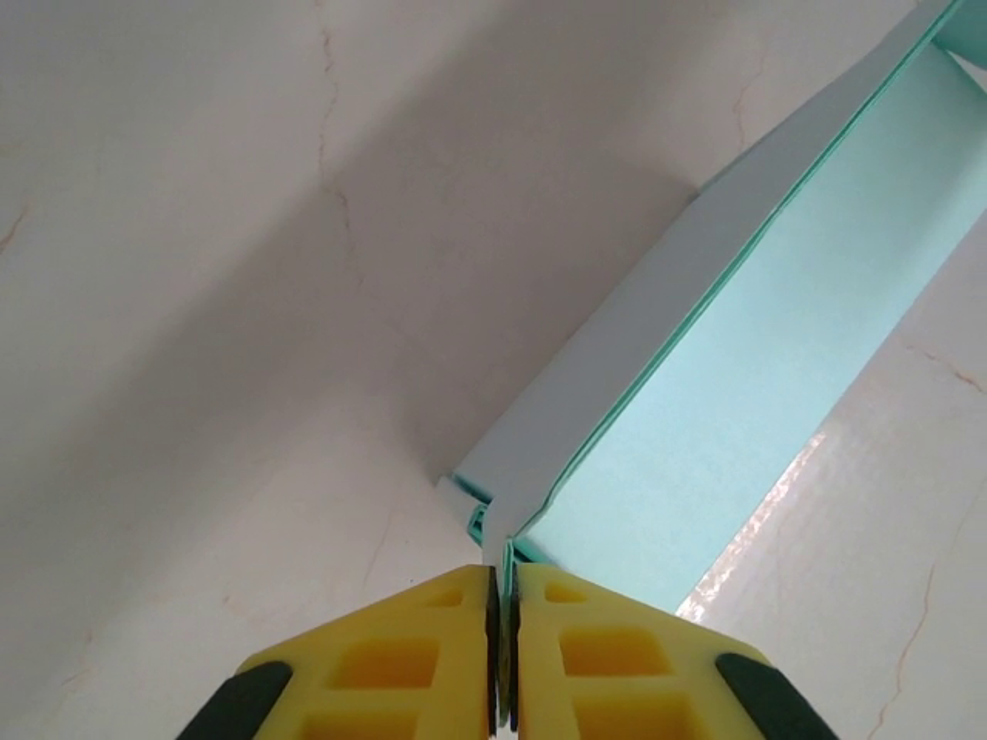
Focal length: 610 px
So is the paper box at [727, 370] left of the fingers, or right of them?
right
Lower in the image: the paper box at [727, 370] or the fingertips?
the fingertips
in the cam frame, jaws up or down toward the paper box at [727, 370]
up
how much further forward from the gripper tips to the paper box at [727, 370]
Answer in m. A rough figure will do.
0.04
